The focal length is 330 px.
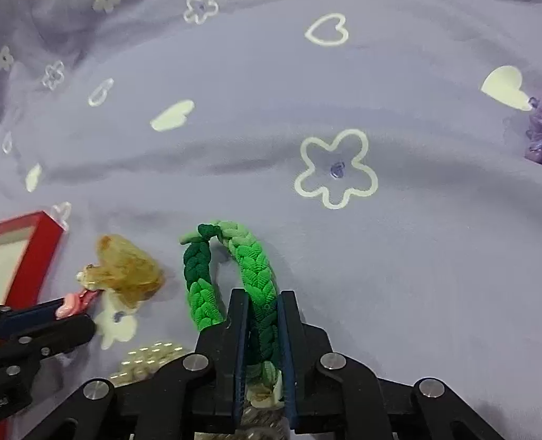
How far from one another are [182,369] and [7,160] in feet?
1.619

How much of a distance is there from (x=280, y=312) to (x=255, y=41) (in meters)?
0.233

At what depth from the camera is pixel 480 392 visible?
0.296 feet

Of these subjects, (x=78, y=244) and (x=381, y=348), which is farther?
(x=78, y=244)

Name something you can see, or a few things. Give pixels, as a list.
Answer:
- green braided band (230, 270)

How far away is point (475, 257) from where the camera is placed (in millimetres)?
119

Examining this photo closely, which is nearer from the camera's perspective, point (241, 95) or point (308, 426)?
point (308, 426)

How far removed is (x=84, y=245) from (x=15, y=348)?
109 mm

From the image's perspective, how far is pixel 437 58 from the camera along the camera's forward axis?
188 mm

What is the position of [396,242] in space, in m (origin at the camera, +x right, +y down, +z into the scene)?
(0.055, 0.010, 0.136)

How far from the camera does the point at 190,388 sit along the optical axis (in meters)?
0.069

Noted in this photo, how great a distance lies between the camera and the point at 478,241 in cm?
12.1

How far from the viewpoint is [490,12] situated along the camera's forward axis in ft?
0.601

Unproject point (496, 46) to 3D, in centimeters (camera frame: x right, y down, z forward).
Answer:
(17.0, -12.8, 17.3)

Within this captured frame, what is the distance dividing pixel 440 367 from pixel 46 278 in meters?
0.266

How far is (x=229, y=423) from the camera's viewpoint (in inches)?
2.49

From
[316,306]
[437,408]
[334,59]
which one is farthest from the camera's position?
[334,59]

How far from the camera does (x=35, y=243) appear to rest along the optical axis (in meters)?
0.209
